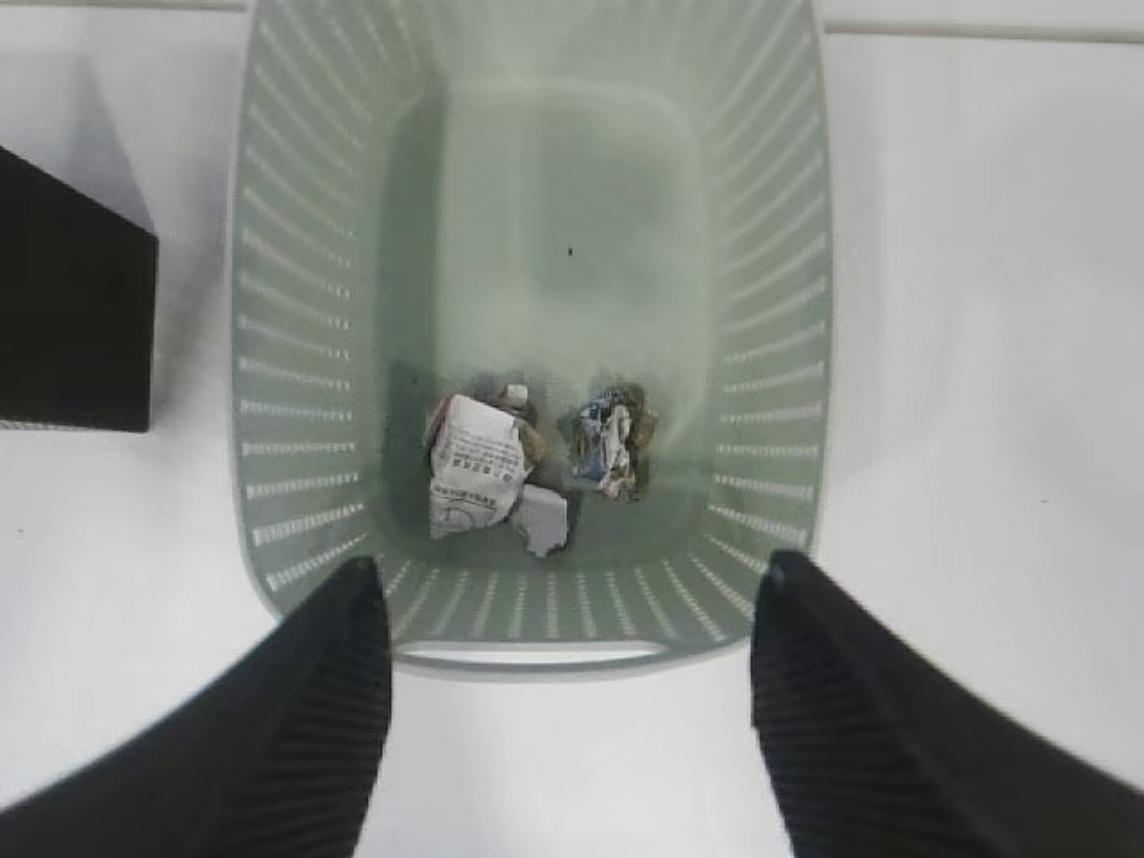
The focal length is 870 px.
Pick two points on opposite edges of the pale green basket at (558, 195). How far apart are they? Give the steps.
Actual size ≈ 15.7 cm
Opposite edges: (235, 336), (830, 336)
Size in pixels = 830 - 235 = 595 px
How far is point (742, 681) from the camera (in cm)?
31.1
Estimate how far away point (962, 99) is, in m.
0.327
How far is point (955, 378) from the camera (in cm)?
32.0
